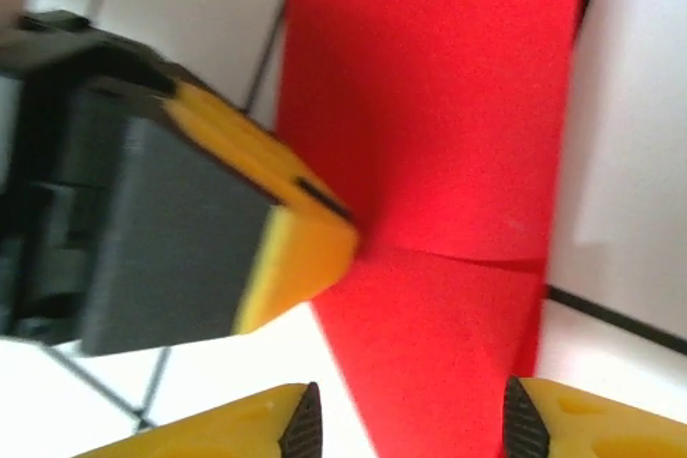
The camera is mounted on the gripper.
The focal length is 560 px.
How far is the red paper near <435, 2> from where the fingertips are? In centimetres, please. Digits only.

12.1

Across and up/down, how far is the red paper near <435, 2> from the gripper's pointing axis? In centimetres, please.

right 0.8, up 5.2

